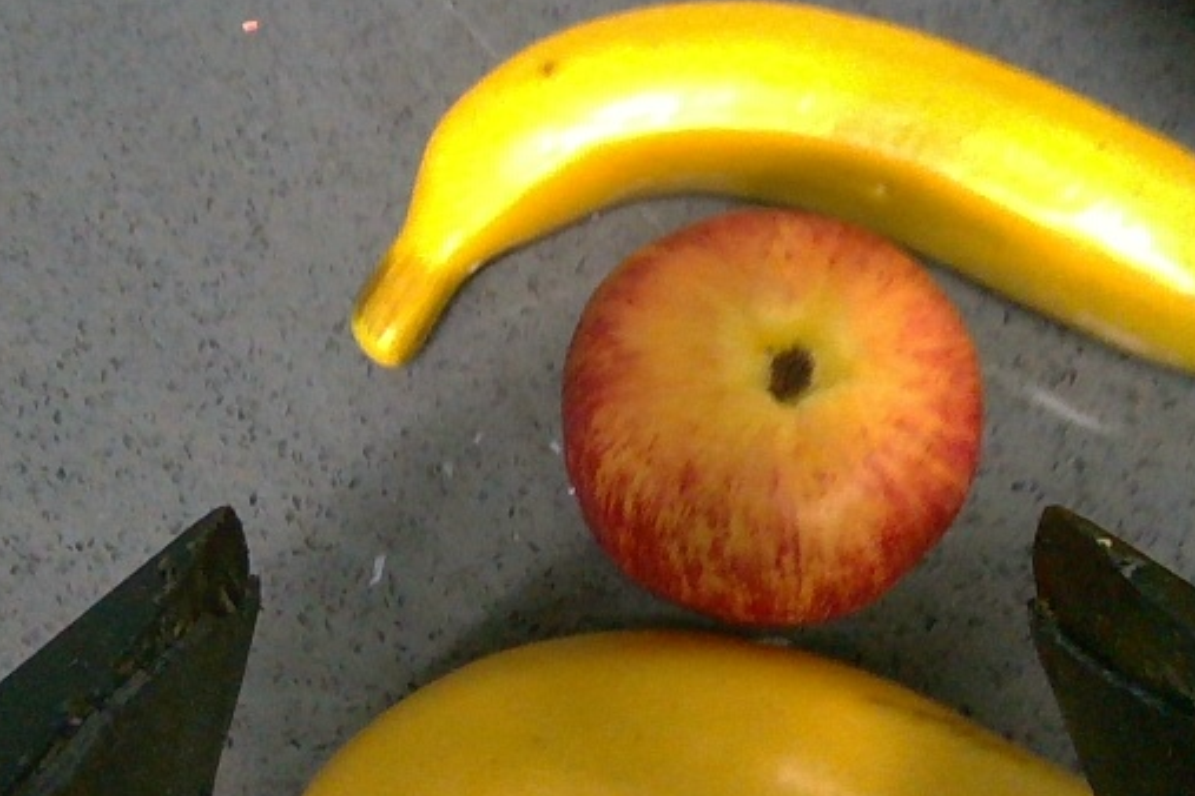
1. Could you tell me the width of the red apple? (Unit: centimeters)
6.1 centimetres.
